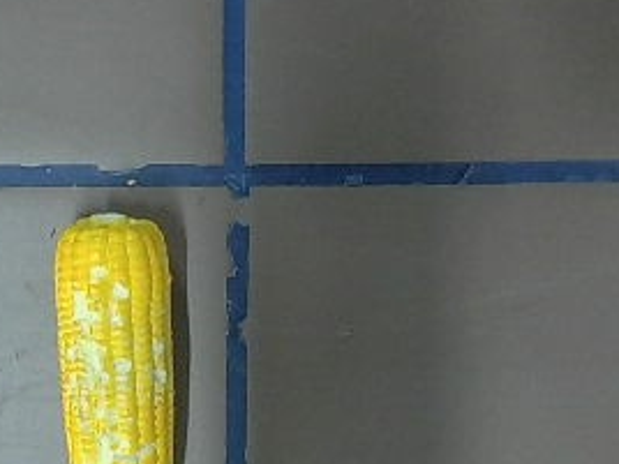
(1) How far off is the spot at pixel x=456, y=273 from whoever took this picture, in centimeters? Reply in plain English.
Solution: It's 50.4 centimetres away.
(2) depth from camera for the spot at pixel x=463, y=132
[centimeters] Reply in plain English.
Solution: Somewhere near 49.5 centimetres.
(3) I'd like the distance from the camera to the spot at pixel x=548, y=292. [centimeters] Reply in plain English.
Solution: Close to 51.0 centimetres.
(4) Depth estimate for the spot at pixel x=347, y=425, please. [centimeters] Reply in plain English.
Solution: I'd estimate 50.8 centimetres.
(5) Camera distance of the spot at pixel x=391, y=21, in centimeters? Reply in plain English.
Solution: It's 48.4 centimetres away.
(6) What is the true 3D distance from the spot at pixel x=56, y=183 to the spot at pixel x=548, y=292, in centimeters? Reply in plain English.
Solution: ~23.1 centimetres
